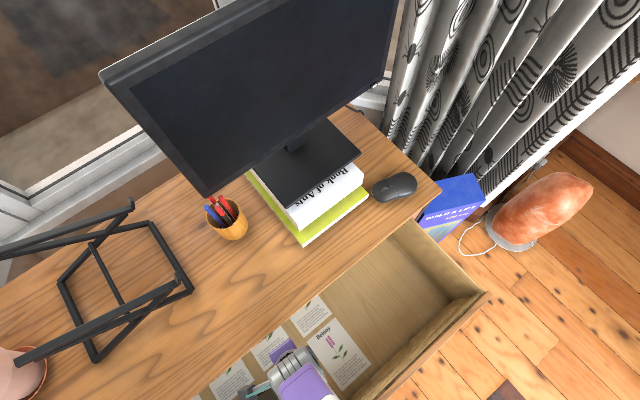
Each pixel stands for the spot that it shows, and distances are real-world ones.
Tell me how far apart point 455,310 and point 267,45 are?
2.272 feet

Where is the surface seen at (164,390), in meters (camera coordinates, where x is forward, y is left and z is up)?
(0.638, 0.305, -0.373)

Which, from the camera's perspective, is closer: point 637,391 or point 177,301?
point 177,301

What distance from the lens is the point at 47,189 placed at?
888 millimetres

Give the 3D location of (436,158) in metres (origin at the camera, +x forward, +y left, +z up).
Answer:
(1.071, -0.383, 0.136)

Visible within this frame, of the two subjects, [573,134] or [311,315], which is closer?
[311,315]

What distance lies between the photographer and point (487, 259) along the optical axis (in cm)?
154.1

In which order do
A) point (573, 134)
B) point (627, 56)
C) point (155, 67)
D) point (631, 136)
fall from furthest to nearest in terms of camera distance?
point (573, 134)
point (631, 136)
point (627, 56)
point (155, 67)

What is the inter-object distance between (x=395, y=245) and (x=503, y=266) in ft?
2.818

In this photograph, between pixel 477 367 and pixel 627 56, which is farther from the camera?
pixel 477 367

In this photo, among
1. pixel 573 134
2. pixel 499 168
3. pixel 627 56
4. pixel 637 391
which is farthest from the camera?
pixel 573 134

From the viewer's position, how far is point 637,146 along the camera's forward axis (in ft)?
4.823

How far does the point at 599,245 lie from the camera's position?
5.099 ft

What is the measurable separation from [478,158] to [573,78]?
0.426 metres

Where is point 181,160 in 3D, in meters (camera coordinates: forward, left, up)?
(0.496, 0.211, 0.060)

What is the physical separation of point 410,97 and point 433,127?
109 mm

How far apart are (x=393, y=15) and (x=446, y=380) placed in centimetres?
137.9

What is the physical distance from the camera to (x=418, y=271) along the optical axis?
3.089 ft

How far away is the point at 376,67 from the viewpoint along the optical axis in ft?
2.171

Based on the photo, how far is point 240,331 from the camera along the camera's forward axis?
2.223 ft

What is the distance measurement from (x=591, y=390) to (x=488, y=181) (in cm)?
99.7

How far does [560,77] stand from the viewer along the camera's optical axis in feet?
2.313

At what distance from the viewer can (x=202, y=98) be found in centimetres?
43.4
